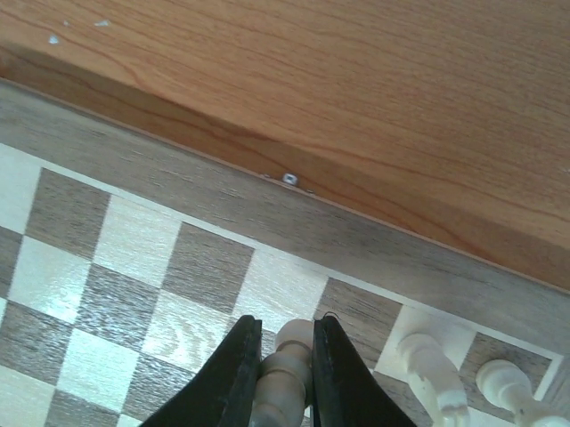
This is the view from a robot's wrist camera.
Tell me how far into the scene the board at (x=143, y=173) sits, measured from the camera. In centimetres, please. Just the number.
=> 13.6
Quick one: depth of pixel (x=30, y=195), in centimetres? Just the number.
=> 14.0
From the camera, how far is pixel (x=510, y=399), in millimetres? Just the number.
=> 120
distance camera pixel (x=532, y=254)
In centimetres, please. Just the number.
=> 15.3
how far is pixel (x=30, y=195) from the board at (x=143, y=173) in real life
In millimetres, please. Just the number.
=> 49
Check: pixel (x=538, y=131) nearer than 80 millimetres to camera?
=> no
